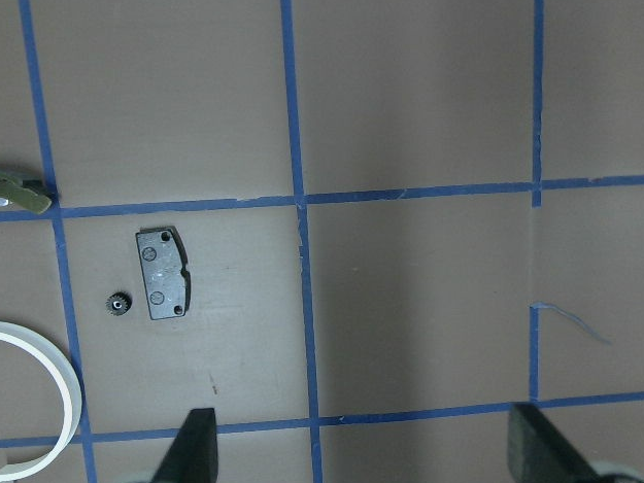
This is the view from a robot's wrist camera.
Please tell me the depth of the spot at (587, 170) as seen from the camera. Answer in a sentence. The spot at (587, 170) has a depth from the camera of 49.0 cm.
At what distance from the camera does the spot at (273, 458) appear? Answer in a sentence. The spot at (273, 458) has a depth from the camera of 51.8 cm.
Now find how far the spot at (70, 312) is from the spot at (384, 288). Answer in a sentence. The vector from the spot at (384, 288) to the spot at (70, 312) has a length of 32.1 cm.
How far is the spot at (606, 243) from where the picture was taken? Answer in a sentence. From the lens, the spot at (606, 243) is about 50.2 cm away.
